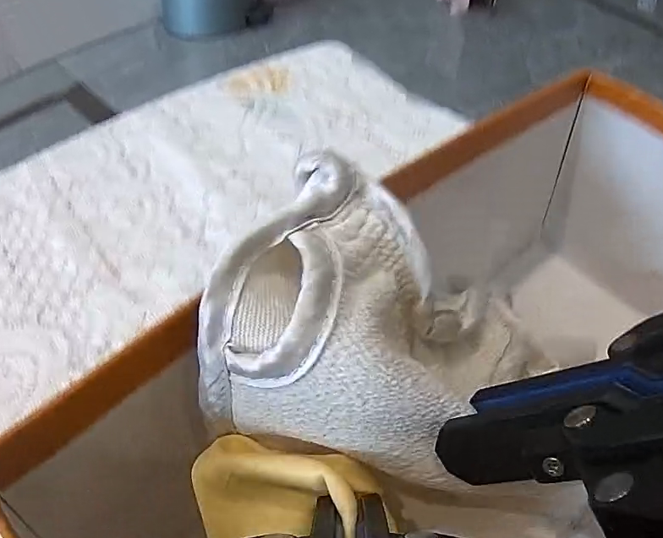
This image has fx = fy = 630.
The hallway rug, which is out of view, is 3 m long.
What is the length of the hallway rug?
The hallway rug is 3 m long.
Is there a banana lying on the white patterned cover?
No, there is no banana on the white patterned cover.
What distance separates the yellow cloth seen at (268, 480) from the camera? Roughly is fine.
Around 0.14 meters.
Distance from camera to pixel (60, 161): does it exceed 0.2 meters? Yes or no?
Yes.
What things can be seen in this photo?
A white fabric item with shiny trim, a yellow piece of material, an orange-edged box, black gripper parts, a white-covered surface and a blue cylindrical object on a grey floor.
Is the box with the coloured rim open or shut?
Open at the top
